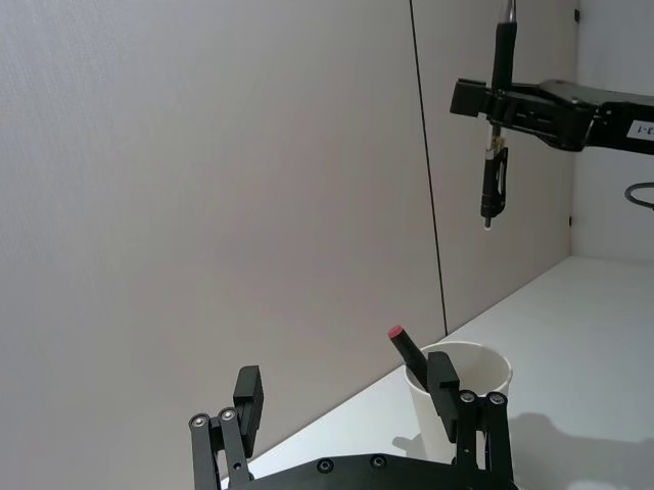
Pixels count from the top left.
Please estimate how far the spot at (547,196) lies from the held pen seen at (495,180).
A: 21.0 in B: 42.8 in
Answer:
A
In three-dimensional space, how far apart are the spot at (387,320) and the spot at (501,228)?
A: 40.4 in B: 10.9 in C: 5.6 in D: 21.0 in
Answer:
B
Give me the depth of the held pen seen at (495,180).
A: 11.3 in B: 18.8 in
Answer:
A
In terms of distance to the camera, which is greater: the spot at (387,320) or the spot at (547,196)?
A: the spot at (547,196) B: the spot at (387,320)
Answer:
A
Compared to the spot at (165,86), how much farther from the lens is the spot at (501,228)?
A: 29.3 in B: 19.4 in C: 12.9 in
Answer:
C
Checking: how far is the spot at (244,277) from my camera right now?
A: 15.8 in B: 8.5 in
Answer:
A
